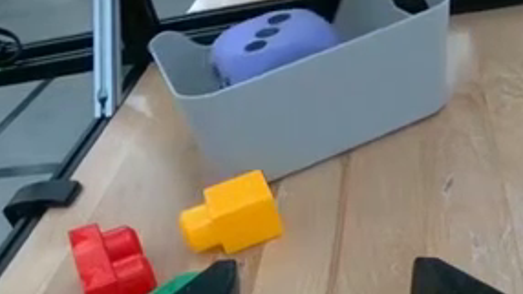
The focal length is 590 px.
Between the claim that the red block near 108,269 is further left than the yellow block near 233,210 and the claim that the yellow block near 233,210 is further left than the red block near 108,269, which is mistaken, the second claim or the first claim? The second claim
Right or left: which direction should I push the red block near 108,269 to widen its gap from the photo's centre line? Left
